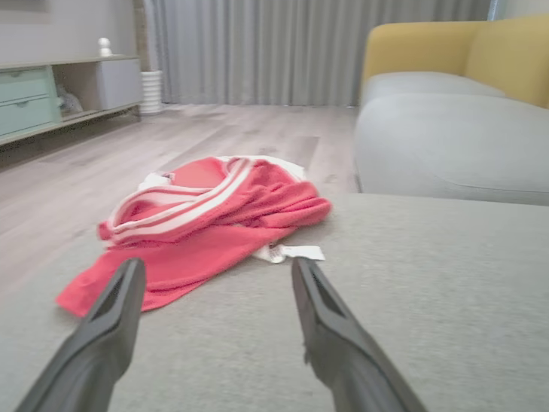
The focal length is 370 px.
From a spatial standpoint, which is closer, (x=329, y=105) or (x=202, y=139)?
(x=202, y=139)

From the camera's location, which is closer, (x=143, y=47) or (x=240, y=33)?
(x=143, y=47)

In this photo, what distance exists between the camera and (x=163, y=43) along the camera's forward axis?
3763mm

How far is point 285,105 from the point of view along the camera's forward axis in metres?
3.80

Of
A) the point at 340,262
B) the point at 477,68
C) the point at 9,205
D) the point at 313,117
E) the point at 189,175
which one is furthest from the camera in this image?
the point at 313,117

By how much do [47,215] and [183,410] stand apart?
53.78 inches

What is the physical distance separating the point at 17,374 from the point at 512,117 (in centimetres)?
120.1

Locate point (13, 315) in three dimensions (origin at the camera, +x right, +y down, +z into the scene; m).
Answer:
(-0.201, 0.084, 0.251)

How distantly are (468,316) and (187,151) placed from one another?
2.03 metres

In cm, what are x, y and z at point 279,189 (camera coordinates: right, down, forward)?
(0.4, -1.6, 38.0)

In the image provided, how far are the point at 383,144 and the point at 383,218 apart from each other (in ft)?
2.30

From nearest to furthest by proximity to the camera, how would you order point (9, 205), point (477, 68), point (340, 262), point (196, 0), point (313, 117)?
point (340, 262) < point (9, 205) < point (477, 68) < point (313, 117) < point (196, 0)

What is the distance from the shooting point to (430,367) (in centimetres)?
21.6

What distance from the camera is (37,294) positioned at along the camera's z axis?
273mm

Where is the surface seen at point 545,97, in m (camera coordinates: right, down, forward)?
(1.046, -0.418, 1.612)

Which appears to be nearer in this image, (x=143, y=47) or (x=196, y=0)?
(x=143, y=47)

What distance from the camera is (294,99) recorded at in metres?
3.78

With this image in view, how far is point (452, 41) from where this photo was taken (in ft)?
8.69

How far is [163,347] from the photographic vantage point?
22.3 cm

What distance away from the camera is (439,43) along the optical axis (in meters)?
2.67

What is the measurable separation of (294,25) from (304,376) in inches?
148.65

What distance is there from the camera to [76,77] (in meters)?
2.42

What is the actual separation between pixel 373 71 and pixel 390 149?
213.1cm
